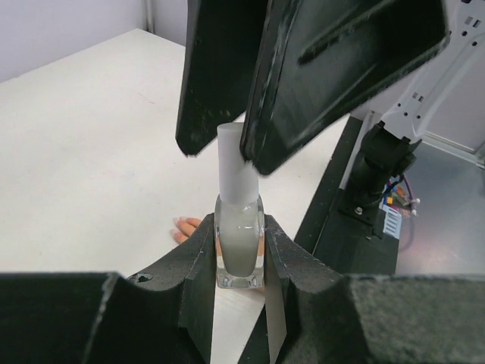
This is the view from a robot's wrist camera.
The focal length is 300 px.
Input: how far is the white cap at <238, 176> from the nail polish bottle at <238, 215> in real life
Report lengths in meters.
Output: roughly 0.017 metres
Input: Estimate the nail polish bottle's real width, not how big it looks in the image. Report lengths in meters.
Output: roughly 0.020 metres
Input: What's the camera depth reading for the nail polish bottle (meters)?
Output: roughly 0.123 metres
